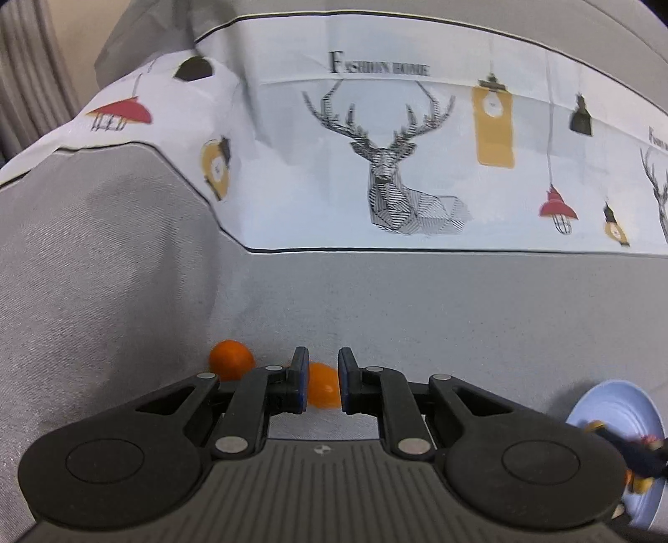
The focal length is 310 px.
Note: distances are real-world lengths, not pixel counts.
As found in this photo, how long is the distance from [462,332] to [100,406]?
0.289 meters

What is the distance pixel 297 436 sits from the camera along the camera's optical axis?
218 millimetres

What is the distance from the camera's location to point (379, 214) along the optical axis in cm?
35.1

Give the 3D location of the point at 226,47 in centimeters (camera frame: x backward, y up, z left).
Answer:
(-29.9, 29.2, 12.5)

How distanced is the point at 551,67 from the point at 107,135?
0.552 m

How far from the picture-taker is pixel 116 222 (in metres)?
0.166

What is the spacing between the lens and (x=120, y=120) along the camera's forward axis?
20.8 centimetres

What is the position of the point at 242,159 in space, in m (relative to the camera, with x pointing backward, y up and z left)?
(-0.354, 0.147, 0.103)

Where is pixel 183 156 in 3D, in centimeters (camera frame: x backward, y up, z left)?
(-23.0, 10.3, 12.1)

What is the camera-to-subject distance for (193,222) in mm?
243

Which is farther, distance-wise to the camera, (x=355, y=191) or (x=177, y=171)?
(x=355, y=191)

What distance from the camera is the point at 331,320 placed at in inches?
11.00

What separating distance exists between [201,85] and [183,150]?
0.435 ft

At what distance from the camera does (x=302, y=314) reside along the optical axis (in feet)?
0.931

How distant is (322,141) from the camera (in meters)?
0.365

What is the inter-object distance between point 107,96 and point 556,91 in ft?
1.907

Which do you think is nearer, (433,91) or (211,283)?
(211,283)

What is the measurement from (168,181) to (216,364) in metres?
0.149

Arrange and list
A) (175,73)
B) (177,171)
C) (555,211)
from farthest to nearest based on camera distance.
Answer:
(555,211), (175,73), (177,171)

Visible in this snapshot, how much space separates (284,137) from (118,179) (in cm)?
24.1

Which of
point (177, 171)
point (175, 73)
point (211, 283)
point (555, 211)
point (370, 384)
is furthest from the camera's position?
point (555, 211)

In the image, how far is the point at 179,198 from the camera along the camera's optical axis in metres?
0.223

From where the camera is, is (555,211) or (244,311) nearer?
(244,311)
